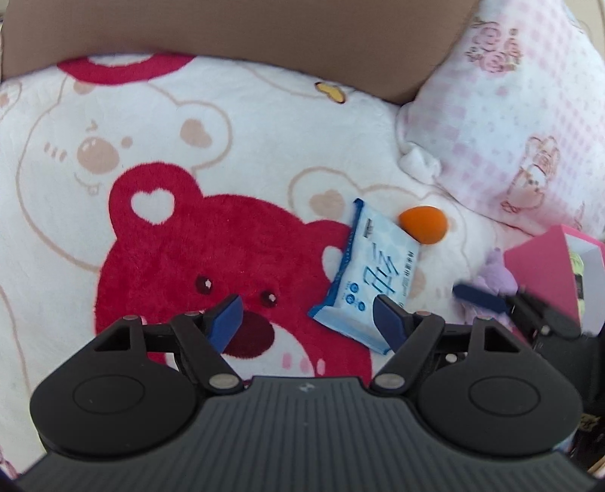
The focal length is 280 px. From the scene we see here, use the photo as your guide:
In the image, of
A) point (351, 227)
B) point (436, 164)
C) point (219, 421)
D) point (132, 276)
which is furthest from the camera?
point (436, 164)

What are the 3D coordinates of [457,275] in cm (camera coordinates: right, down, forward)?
(17.3, 4.7, 28.6)

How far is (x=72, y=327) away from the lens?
148 mm

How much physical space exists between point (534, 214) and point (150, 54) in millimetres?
584

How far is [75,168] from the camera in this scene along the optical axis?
187mm

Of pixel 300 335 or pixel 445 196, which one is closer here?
pixel 300 335

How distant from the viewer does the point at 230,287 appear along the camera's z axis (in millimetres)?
204

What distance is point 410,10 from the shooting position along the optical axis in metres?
0.21

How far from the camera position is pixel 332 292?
0.718 ft

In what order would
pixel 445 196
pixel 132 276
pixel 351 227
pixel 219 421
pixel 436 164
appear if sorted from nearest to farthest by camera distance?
1. pixel 219 421
2. pixel 132 276
3. pixel 351 227
4. pixel 436 164
5. pixel 445 196

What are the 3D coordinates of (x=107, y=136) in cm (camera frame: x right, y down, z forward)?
(-18.4, -9.1, 20.6)

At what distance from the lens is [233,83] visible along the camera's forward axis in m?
0.27

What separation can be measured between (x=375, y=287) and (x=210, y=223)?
0.14 metres

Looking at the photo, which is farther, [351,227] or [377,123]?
[377,123]

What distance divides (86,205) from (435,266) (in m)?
0.34

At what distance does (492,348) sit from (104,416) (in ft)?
0.37

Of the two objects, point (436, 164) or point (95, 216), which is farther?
point (436, 164)

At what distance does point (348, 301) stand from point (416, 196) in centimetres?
16.1

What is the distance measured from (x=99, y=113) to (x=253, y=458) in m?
0.30

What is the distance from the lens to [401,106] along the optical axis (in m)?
0.35

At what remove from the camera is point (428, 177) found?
30.2 centimetres

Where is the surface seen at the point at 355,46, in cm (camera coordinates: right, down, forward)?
(5.6, -20.9, 26.3)

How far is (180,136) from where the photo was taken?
0.758 ft
